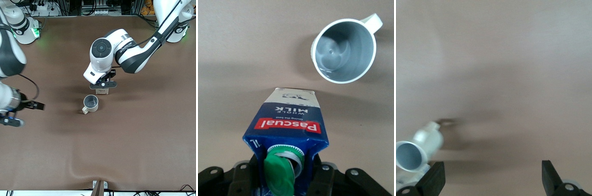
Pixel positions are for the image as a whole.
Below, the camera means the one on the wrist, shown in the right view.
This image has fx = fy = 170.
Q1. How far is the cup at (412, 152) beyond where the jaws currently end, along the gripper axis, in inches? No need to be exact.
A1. about 10in

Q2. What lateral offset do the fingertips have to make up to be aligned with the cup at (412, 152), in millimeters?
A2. left: 221mm

